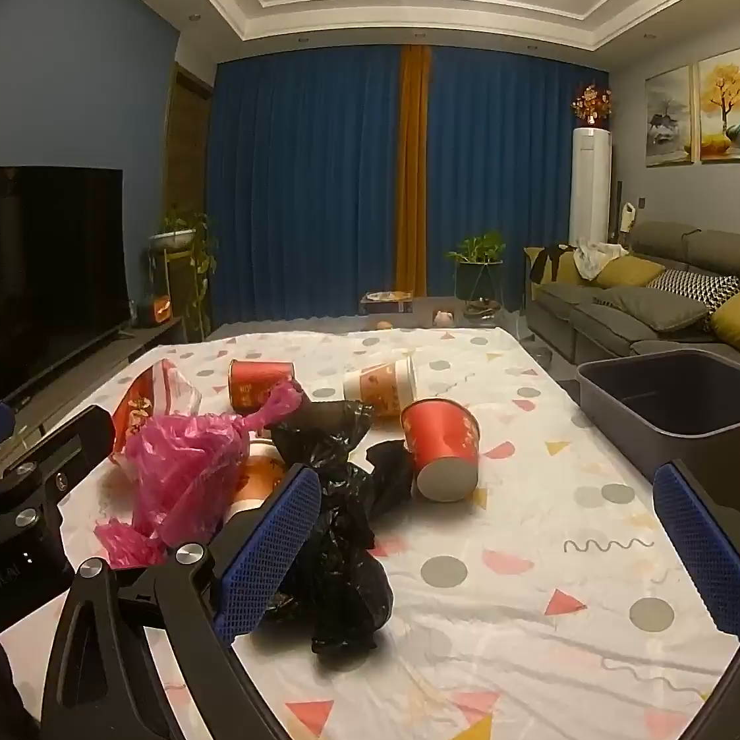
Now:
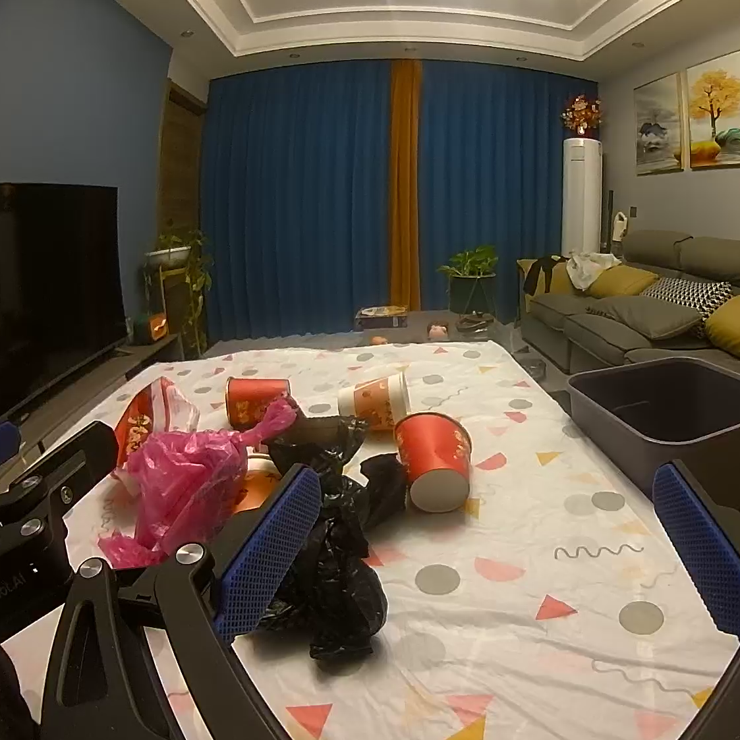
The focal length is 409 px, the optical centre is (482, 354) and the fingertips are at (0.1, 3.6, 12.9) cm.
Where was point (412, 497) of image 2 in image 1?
[419, 486]
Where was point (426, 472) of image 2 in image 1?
[434, 460]
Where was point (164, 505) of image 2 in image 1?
[162, 492]
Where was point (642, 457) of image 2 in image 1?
[653, 449]
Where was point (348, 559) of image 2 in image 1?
[353, 550]
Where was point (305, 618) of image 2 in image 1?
[306, 610]
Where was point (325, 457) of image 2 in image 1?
[330, 443]
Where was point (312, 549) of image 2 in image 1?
[315, 540]
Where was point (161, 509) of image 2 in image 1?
[159, 495]
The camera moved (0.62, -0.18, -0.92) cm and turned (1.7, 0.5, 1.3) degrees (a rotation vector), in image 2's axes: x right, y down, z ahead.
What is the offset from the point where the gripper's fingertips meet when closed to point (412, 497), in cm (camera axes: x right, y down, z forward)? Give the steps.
Same point in image 1: (419, 486)
Lens distortion: small
Without the rotation = (419, 486) rotated by (-1.7, -0.5, -1.3) degrees = (418, 501)
Shift in x = 418 - 412 = 6 px, too small to triangulate
Estimated depth: about 31.8 cm
Right of the camera: about -5.8 cm
Down from the camera: about 11.8 cm
Offset = (right, down, depth) - fingertips = (-5.8, 11.8, 31.8) - (0.1, 3.6, 12.9) = (-5.9, 8.2, 18.9) cm
Between the fingers? no
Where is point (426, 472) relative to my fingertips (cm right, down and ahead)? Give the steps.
Same point in image 1: (434, 460)
Lens distortion: small
Without the rotation = (434, 460) rotated by (-1.7, -0.5, -1.3) degrees = (433, 474)
Shift in x = 433 - 426 = 7 px, too small to triangulate
Estimated depth: about 31.5 cm
Right of the camera: about -4.5 cm
Down from the camera: about 9.4 cm
Offset = (right, down, depth) - fingertips = (-4.5, 9.4, 31.5) - (0.1, 3.6, 12.9) = (-4.6, 5.8, 18.6) cm
Between the fingers? no
